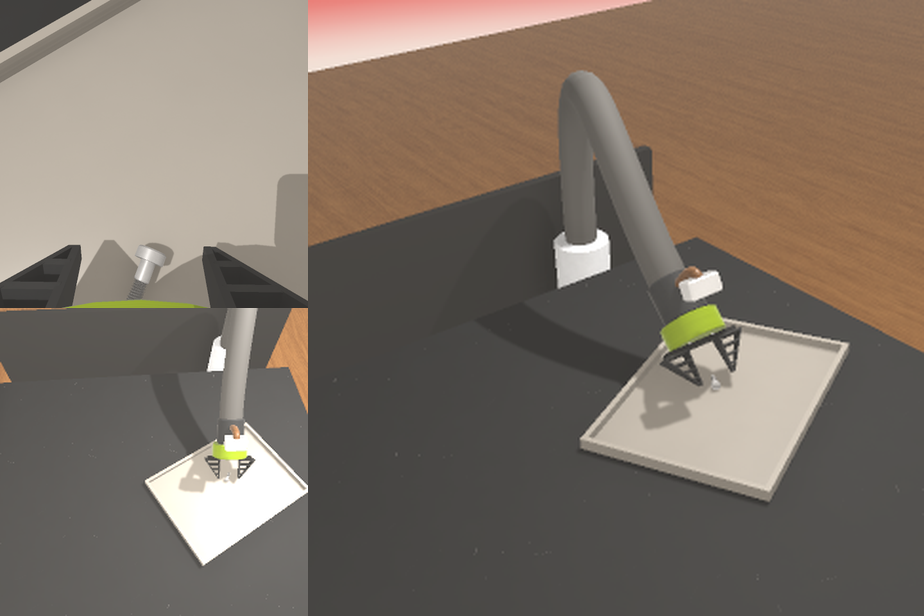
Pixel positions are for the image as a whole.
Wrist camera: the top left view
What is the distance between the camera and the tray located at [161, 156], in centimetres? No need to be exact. 14 cm
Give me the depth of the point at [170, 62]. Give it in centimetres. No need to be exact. 16 cm
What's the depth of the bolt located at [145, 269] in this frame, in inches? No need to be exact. 4 in
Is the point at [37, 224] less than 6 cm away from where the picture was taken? no
